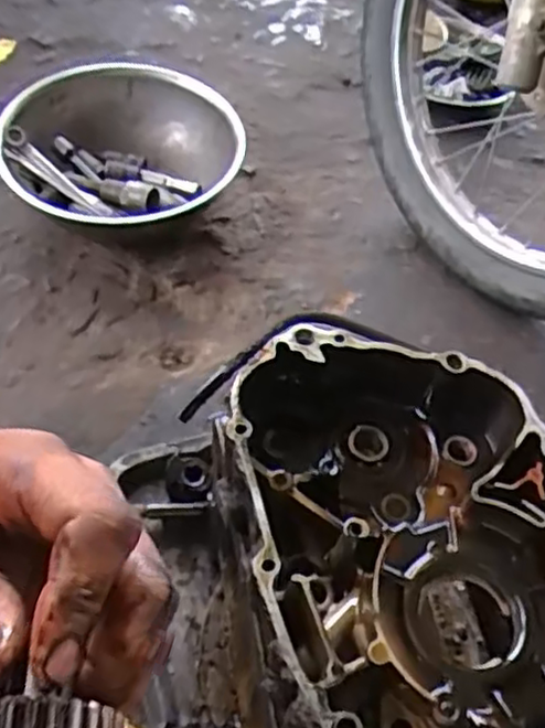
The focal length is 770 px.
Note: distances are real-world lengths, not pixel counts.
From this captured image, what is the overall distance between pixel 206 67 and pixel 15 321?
49.6 centimetres

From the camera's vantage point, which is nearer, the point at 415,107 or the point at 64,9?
the point at 415,107

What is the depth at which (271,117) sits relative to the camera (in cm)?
102.3

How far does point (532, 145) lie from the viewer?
1.008 m

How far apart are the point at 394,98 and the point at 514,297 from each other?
0.861 feet

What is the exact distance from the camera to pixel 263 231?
35.78 inches

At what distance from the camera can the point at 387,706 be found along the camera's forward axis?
14.05 inches

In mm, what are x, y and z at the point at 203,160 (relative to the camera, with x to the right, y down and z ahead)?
(-84, -248, 951)

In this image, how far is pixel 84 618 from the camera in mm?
206

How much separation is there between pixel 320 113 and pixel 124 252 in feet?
1.211

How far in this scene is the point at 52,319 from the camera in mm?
806

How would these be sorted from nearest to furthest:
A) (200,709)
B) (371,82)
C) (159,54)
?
(200,709)
(371,82)
(159,54)

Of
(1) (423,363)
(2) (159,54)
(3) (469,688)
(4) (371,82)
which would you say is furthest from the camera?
(2) (159,54)

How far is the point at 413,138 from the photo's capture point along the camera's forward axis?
86.3 centimetres

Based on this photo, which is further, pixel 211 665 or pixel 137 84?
pixel 137 84

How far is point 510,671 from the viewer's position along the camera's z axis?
1.169 feet

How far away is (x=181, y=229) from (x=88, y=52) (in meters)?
0.364

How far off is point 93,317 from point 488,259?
423 mm

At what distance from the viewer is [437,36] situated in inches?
43.33

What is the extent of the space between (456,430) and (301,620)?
0.166m

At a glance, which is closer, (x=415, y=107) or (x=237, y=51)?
(x=415, y=107)

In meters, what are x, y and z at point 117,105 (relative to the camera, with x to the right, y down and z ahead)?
(-0.183, -0.306, 0.926)

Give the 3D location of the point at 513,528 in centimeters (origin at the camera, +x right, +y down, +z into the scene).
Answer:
(12.6, 8.6, 39.7)
